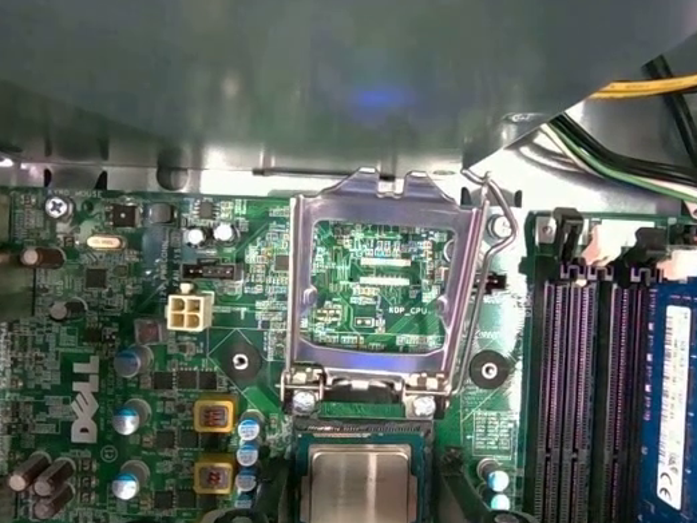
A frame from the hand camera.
Query: Are the camera and the surface at (78,491) separated by more than 360 mm? Yes or no?
Result: No.
Query: How far is the green board @ (79,384) from where the picture was taken? No need to be exact.
Result: About 155 mm.
Query: What's the distance between the green board @ (79,384) and the surface at (672,205)? No need to be exact.
Result: About 191 mm.
Query: What's the camera's distance to the surface at (501,312)? No need to be exact.
Result: About 162 mm.
Query: I want to know how far the surface at (653,305) is from the camera. No need to be exact.
Result: About 152 mm.
Query: What depth would a depth sensor at the camera report for the surface at (672,205)? No need to be exact.
Result: About 168 mm.
